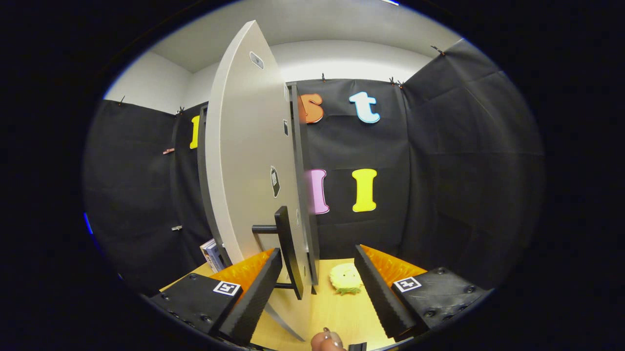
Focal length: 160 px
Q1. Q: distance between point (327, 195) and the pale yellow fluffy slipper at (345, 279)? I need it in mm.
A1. They're about 545 mm apart.

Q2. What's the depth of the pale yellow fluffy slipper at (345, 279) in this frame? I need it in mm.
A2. Its depth is about 540 mm.

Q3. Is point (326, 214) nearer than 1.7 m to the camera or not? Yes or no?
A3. yes

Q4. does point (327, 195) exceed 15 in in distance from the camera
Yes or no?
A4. yes

